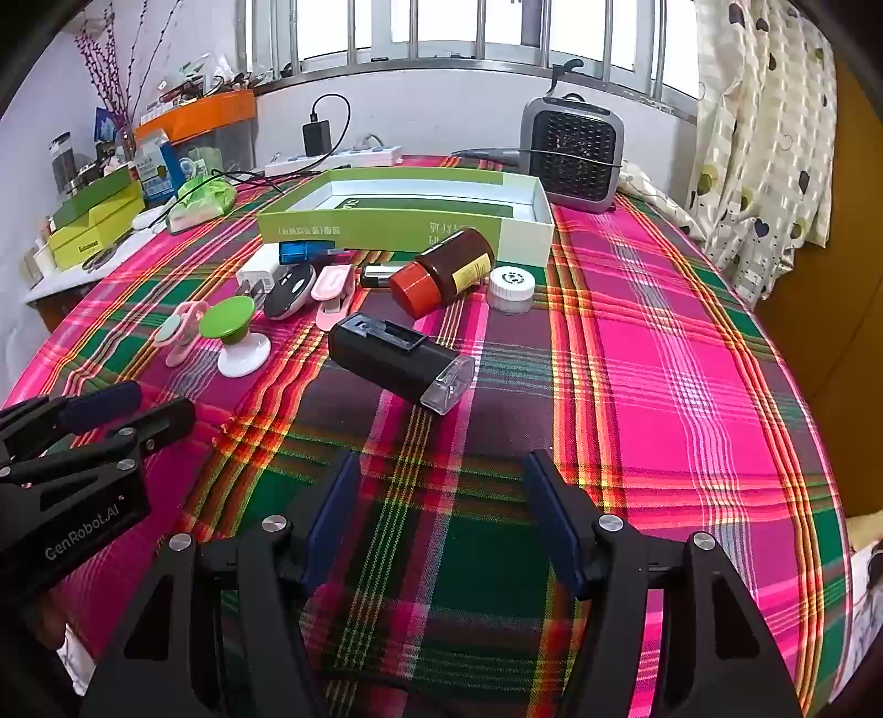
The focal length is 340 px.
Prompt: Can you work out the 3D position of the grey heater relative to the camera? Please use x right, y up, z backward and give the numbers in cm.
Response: (14.1, 23.1, -29.1)

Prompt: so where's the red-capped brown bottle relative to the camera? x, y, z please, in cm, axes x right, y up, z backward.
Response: (0.4, 5.2, -17.2)

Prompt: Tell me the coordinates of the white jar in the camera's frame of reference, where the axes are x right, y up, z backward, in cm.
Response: (3.9, 4.5, -18.0)

